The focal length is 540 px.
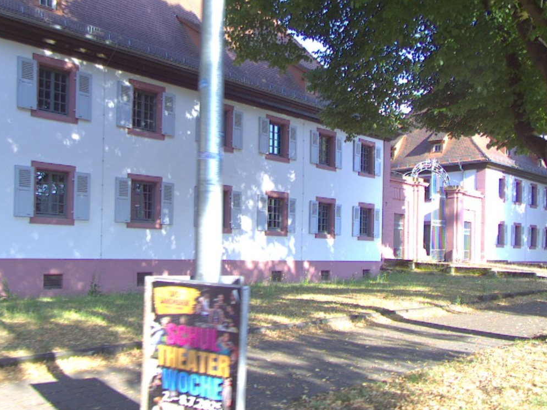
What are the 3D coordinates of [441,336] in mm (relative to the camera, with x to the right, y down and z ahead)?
(2584, 1983, 8777)

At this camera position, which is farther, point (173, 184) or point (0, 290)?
point (173, 184)

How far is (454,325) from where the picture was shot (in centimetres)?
1012

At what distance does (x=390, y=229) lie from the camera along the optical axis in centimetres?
2870

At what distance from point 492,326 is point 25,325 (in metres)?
7.81

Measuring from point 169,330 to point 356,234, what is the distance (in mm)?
19505

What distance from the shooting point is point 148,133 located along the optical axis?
17.6 m

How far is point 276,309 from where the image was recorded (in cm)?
1014

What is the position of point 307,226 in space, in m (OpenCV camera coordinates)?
(1.38, 0.90, 23.46)

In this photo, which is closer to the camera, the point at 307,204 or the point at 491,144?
the point at 491,144

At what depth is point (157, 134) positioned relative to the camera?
17.9 m

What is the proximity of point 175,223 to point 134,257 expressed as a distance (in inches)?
80.1

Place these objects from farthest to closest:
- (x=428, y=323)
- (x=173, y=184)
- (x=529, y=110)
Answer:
1. (x=173, y=184)
2. (x=428, y=323)
3. (x=529, y=110)

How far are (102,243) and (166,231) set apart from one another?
2.46 meters

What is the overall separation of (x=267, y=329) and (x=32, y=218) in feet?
30.3

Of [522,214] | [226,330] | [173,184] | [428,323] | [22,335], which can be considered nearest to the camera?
[22,335]

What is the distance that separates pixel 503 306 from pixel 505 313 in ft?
4.60

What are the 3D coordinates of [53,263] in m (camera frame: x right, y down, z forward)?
(-6.26, 1.59, 14.78)

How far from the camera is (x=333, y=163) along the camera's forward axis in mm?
25087

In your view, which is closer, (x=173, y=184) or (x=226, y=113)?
(x=226, y=113)

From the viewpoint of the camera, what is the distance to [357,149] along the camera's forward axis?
2630 centimetres

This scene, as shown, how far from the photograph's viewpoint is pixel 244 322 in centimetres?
844

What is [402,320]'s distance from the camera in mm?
10367
